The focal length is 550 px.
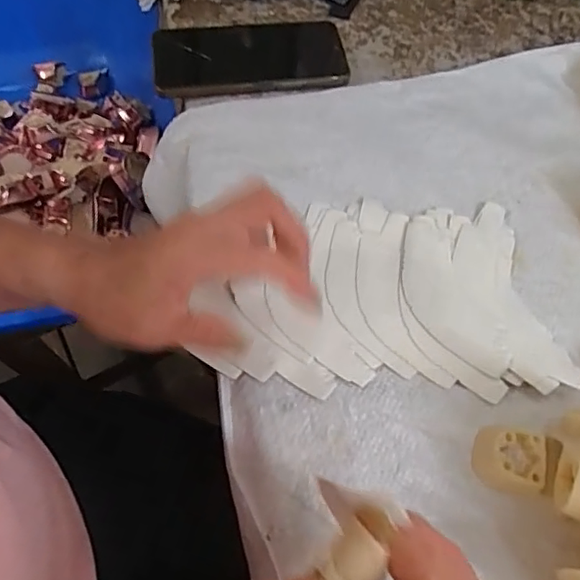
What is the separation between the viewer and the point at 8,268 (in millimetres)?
298

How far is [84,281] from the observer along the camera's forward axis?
28.1 centimetres

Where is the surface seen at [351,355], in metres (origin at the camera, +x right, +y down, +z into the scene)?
(0.039, 0.041, 0.347)

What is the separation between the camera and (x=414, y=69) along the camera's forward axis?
19.04 inches

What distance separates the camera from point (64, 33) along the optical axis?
0.797 metres

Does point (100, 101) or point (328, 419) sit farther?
point (100, 101)

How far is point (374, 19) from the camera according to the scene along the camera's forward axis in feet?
1.672

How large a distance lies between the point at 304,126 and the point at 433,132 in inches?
4.07

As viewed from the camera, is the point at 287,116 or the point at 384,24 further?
the point at 384,24

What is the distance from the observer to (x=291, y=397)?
336 mm

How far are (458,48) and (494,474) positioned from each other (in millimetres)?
375

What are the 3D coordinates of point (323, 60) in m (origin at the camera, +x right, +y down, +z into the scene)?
(0.029, -0.198, 0.472)

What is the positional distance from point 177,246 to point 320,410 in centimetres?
13.4

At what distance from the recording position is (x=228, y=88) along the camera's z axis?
1.477 ft

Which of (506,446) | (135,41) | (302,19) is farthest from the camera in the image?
(135,41)

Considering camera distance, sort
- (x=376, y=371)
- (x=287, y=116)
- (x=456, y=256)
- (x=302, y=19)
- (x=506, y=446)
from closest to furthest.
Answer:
(x=506, y=446) → (x=376, y=371) → (x=456, y=256) → (x=287, y=116) → (x=302, y=19)

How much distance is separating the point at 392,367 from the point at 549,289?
5.09 inches

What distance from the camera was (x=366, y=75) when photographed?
471 millimetres

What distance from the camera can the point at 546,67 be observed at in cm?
46.7

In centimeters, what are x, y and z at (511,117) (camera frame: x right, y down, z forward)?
(18.3, -14.2, 44.9)

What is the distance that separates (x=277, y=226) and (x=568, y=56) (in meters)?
0.351

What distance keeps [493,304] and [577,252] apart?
0.086 m

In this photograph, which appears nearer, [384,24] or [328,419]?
[328,419]
